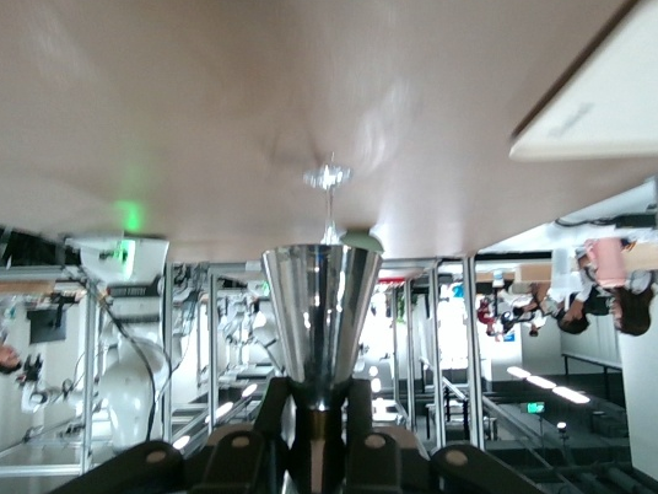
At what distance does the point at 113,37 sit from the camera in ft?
1.00

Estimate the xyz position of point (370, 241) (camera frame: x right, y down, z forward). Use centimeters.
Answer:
(10.2, -1.4, 117.0)

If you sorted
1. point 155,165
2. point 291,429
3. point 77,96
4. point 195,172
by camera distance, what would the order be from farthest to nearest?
point 195,172 > point 155,165 > point 77,96 > point 291,429

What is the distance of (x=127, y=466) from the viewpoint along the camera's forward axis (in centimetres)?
10.8

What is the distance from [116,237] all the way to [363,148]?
806mm

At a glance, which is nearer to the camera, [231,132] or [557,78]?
[557,78]

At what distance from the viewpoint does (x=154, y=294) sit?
1175 mm

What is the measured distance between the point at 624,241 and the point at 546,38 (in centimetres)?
150.2

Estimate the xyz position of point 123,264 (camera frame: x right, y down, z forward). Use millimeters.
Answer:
(-480, 42, 1129)

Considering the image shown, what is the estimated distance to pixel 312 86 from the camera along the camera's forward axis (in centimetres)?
37.6

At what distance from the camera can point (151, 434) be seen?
3.703ft

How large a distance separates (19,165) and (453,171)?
536 mm

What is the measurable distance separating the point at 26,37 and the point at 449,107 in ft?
1.05

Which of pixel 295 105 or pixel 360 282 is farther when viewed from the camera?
pixel 295 105

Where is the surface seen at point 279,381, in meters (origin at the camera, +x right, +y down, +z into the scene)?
(-0.016, 0.044, 0.156)

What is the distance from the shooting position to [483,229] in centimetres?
117.9

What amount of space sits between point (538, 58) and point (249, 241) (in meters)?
1.05

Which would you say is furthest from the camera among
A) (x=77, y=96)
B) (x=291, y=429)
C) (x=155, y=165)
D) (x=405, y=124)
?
(x=155, y=165)

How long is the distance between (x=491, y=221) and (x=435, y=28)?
0.84 m

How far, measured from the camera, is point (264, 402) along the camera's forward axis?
0.14 metres

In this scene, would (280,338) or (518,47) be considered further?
(518,47)

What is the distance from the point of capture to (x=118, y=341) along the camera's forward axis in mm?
1156

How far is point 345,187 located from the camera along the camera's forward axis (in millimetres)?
713
